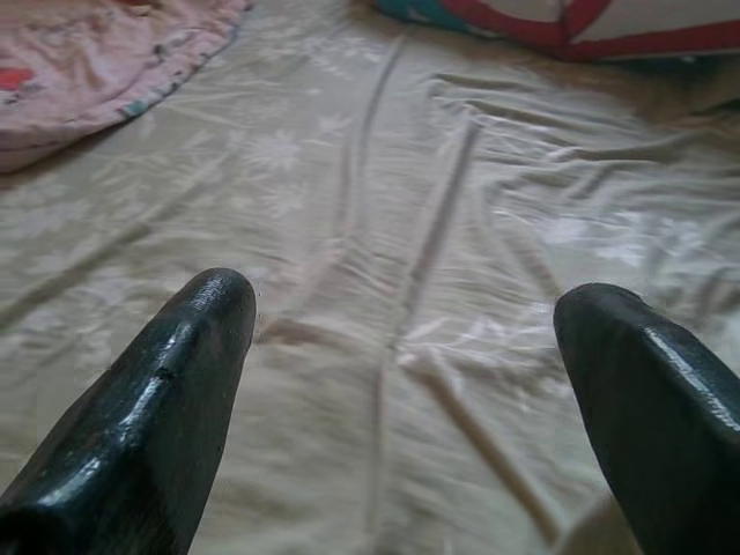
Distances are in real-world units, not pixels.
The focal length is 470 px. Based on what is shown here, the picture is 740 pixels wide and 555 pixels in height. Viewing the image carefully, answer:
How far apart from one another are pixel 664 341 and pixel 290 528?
1.030ft

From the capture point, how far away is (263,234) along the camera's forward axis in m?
0.520

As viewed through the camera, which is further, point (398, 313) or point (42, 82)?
point (42, 82)

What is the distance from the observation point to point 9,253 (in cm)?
50.1

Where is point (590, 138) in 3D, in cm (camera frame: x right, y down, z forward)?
(30.6, -19.4, 63.7)

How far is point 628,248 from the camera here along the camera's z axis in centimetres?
50.3

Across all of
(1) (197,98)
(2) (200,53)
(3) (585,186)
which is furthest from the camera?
(2) (200,53)

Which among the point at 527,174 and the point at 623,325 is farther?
the point at 527,174

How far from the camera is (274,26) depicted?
2.917 feet

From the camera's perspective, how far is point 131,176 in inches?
23.28

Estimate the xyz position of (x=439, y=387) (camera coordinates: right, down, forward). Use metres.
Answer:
(0.058, 0.093, 0.385)

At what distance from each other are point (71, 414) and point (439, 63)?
0.833 metres

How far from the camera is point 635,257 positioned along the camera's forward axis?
1.617 feet

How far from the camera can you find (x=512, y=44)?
0.812 meters

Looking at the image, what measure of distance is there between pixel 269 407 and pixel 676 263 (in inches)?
17.36

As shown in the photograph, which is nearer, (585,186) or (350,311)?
(350,311)

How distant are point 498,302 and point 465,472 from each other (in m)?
0.171

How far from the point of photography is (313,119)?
679 millimetres

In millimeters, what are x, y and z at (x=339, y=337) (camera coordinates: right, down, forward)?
(-29, 55, 423)

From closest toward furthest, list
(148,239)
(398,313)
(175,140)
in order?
(398,313)
(148,239)
(175,140)

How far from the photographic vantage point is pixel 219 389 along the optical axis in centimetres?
8.2

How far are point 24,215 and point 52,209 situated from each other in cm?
3.0
